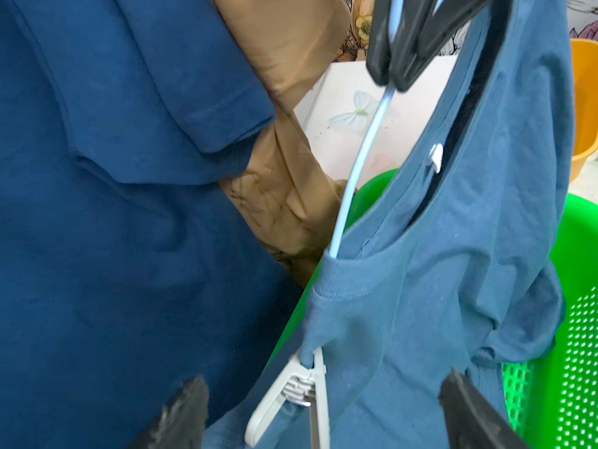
<question>how should the end effector move to reach the white clothespin at (270, 408), relative to itself
Give it in cm.</question>
<answer>left 2.7 cm; down 6.2 cm; forward 3.8 cm</answer>
